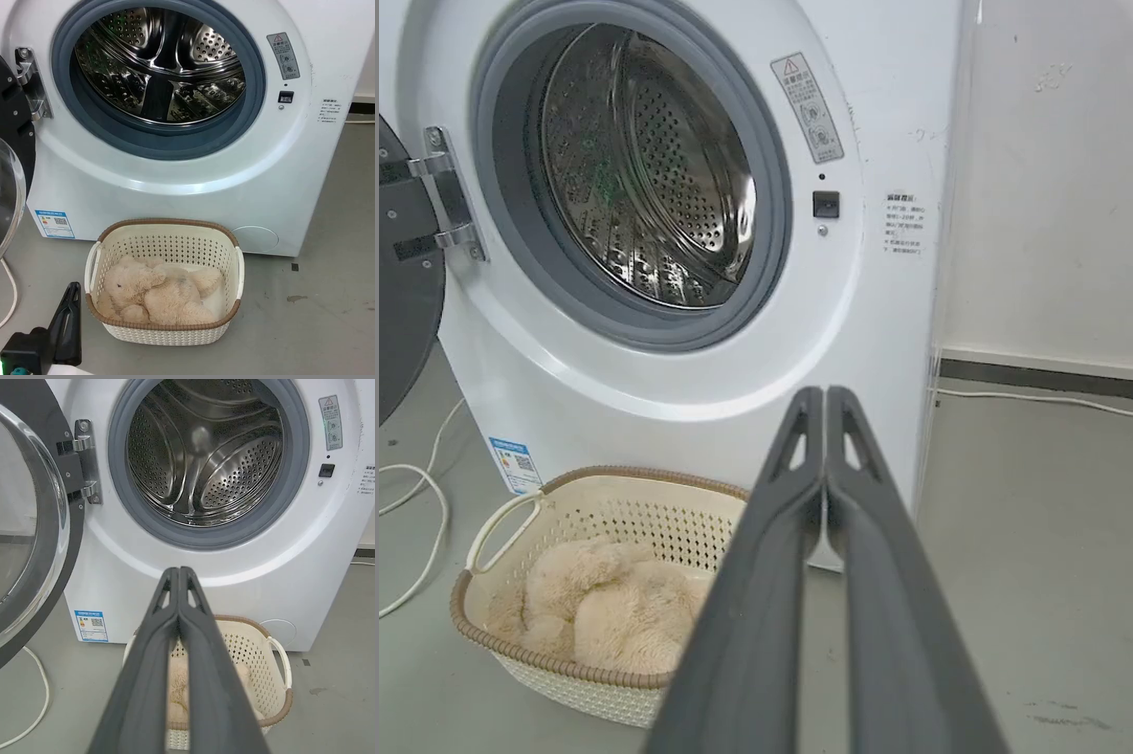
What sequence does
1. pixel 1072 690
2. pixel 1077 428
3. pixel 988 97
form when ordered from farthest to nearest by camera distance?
pixel 1077 428, pixel 988 97, pixel 1072 690

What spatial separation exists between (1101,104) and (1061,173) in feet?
0.35

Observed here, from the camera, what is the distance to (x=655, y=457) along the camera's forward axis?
0.65 meters

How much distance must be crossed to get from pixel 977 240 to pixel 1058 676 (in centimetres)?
66.3

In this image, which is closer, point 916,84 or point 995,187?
point 916,84

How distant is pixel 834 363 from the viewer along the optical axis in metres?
0.47

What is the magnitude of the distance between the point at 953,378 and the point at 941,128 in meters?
0.75

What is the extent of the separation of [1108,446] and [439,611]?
3.378 ft

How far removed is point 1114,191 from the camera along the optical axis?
743 millimetres

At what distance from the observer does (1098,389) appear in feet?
2.97

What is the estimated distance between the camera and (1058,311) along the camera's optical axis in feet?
2.84

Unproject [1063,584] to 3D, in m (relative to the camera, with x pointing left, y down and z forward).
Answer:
(-0.395, 0.268, 0.621)

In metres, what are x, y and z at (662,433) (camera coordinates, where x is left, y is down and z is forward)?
(0.110, 0.065, 0.618)

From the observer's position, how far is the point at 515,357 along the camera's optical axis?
65.0 cm

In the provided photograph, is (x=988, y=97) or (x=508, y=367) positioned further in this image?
(x=988, y=97)

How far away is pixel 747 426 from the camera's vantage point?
55.9 centimetres

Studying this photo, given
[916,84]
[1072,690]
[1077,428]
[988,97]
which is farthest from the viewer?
[1077,428]

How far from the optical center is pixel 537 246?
1.926ft

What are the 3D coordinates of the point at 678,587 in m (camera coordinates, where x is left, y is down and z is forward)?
(0.087, 0.233, 0.579)

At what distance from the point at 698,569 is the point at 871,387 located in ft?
1.22

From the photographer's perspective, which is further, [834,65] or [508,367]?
[508,367]

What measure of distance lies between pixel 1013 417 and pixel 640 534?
0.68 meters

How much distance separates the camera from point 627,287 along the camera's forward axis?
65.0cm
